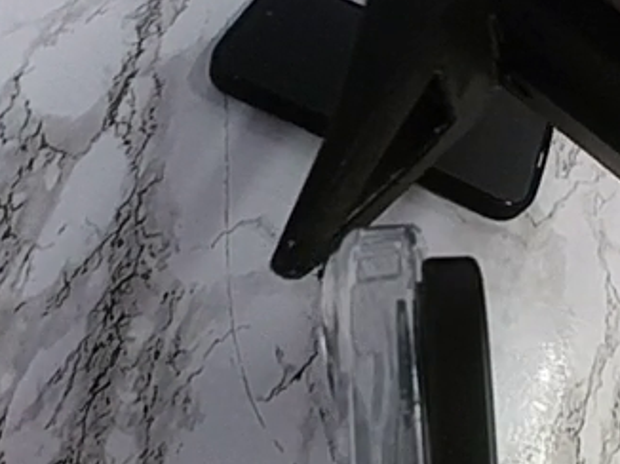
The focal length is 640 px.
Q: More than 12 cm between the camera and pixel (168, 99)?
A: yes
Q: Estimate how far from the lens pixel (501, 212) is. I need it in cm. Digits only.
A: 25.9
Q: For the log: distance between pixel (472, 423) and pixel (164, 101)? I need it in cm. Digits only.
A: 22.5
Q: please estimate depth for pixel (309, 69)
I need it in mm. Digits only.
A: 270
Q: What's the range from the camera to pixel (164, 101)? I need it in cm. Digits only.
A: 26.6
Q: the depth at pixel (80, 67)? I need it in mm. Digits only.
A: 268
